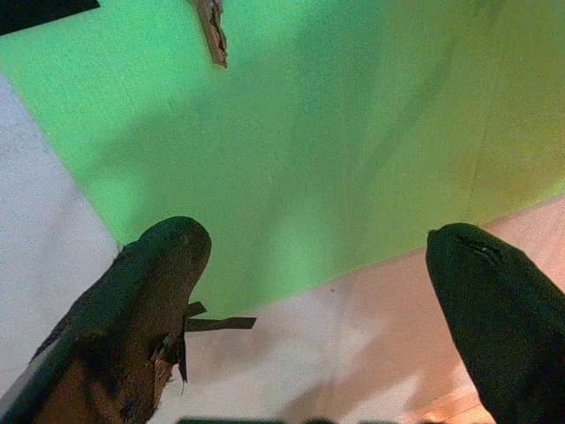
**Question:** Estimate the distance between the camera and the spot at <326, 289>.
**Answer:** 12.7 in

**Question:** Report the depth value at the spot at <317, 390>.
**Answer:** 17.3 in

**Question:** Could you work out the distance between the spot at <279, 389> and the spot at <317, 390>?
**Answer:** 2.3 in

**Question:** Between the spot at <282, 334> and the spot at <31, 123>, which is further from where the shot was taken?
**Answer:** The spot at <282, 334>

